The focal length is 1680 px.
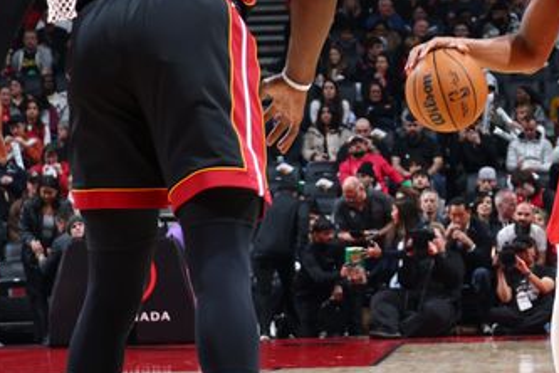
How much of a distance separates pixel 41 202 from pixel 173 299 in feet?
10.3

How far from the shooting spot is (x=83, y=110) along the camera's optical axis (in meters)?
3.76

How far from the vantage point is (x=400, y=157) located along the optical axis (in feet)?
55.7

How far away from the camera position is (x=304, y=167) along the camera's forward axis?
17236mm

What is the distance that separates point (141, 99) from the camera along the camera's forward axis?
12.0 feet

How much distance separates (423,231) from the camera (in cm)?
1410

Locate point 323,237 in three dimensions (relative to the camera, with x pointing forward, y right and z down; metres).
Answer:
(14.49, 0.38, 0.44)

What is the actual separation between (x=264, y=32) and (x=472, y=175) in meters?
7.45

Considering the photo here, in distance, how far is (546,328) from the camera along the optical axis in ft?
46.7

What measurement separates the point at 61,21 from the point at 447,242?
146 inches

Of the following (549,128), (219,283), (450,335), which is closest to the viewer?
(219,283)

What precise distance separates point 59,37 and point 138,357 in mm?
10181

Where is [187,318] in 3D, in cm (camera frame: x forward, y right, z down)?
(1308, -71, 102)

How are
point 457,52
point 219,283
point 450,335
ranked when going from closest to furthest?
point 219,283 < point 457,52 < point 450,335

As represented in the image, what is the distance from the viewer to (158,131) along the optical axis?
11.9 ft

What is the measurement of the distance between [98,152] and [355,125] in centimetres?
1335

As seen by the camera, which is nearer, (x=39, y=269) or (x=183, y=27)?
(x=183, y=27)

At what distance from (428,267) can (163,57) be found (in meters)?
10.7

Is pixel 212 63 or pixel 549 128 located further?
pixel 549 128

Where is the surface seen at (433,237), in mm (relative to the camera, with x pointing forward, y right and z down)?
(14019, 1293, 429)

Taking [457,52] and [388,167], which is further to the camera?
[388,167]

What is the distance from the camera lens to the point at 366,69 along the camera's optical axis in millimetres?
18876

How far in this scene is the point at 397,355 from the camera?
11476mm
